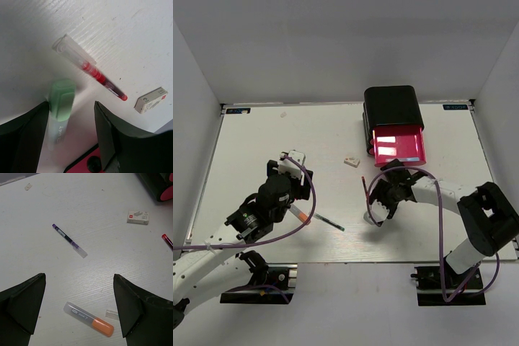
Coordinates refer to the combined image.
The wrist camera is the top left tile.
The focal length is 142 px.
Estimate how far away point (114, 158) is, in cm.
6.8
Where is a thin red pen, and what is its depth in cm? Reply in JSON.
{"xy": [94, 74], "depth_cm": 13.8}
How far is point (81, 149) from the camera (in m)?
0.282
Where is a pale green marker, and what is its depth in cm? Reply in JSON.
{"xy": [60, 108], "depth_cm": 13.5}
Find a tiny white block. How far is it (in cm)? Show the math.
Position in the image: (151, 100)
Endpoints: (134, 109), (166, 90)
Size in pixels = √((166 − 134)² + (109 − 90)²) = 37 px
Physical size ≈ 6.4 cm
Distance = focal length × physical size ÷ size in pixels = 142 × 6.4 ÷ 37 = 24.6 cm
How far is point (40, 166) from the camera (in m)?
0.249
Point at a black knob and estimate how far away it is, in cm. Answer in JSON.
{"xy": [91, 164], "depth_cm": 26.6}
